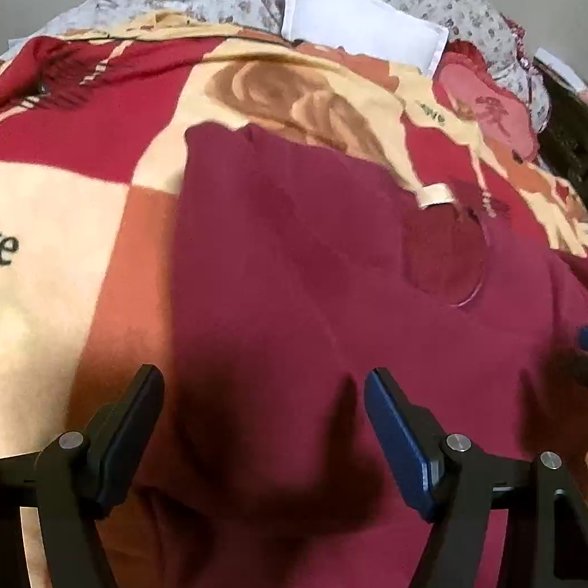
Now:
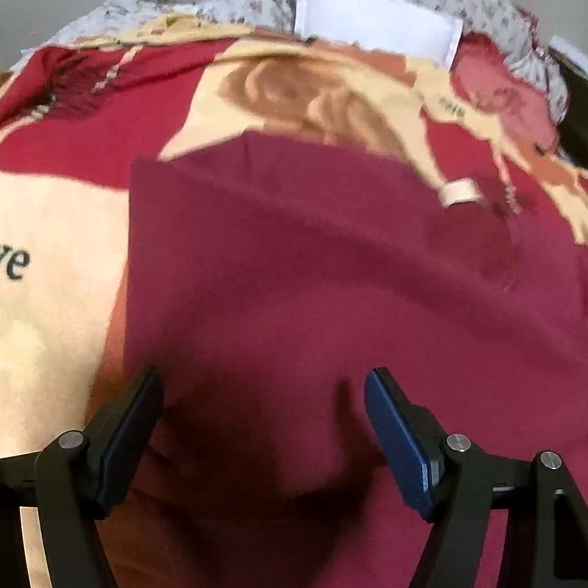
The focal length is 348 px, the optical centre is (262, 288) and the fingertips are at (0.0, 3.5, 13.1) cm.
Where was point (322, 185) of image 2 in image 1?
[303, 185]
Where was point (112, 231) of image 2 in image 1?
[100, 223]
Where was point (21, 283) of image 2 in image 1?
[9, 268]
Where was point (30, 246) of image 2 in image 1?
[20, 233]
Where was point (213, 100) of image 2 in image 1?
[200, 98]
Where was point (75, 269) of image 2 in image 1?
[63, 257]
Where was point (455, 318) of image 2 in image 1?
[429, 315]
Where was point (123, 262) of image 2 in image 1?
[111, 254]
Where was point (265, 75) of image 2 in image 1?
[251, 76]
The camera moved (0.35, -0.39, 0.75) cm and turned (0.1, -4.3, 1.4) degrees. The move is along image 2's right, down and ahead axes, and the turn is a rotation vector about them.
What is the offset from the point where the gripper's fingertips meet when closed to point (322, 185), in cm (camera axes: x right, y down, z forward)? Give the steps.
Match in image 1: (303, 185)
Lens distortion: small
Corrected for the turn = (303, 185) rotated by (-0.1, 4.3, -1.4) degrees = (327, 183)
Shift in x = 327 - 322 = 5 px, too small to triangulate
Depth ≈ 17.7 cm
Right of the camera ≈ 3.2 cm
Down from the camera ≈ -5.5 cm
From the fingertips = (right, down, depth) - fingertips = (3.2, -5.5, 17.7) - (0.0, 3.5, 13.1) = (3.2, -9.0, 4.6) cm
Would closing now pinch that exact spot? no
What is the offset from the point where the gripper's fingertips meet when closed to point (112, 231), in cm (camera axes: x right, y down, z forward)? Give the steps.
Match in image 1: (100, 223)
Lens distortion: too large to triangulate
Depth ≈ 16.7 cm
Right of the camera ≈ -7.8 cm
Down from the camera ≈ -3.0 cm
From the fingertips = (right, down, depth) - fingertips = (-7.8, -3.0, 16.7) - (0.0, 3.5, 13.1) = (-7.8, -6.5, 3.6) cm
Would closing now pinch that exact spot? no
